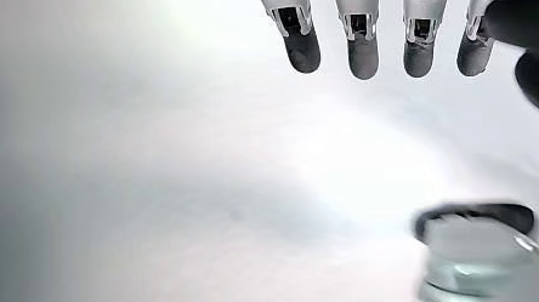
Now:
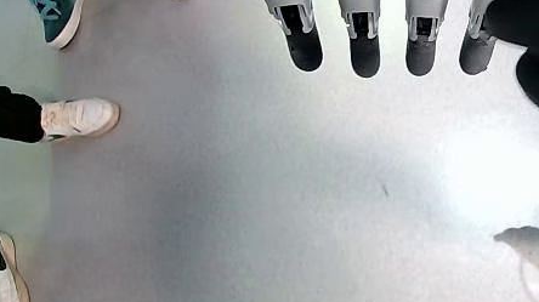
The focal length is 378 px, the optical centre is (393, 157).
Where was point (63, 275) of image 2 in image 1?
out of view
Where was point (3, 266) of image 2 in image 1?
out of view
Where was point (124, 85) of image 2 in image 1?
out of view
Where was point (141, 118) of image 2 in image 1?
out of view
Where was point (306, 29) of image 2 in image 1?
on the gripper
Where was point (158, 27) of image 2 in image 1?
out of view
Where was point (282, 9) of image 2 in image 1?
on the gripper
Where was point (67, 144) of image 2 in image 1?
out of view
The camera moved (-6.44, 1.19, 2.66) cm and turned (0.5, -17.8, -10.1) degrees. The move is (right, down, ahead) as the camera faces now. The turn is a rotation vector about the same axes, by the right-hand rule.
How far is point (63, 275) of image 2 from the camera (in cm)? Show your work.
Same point in image 1: out of view, so can't triangulate
Depth ≈ 95.2 cm
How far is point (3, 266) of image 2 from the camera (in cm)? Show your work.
Same point in image 1: out of view, so can't triangulate
Depth ≈ 95.3 cm
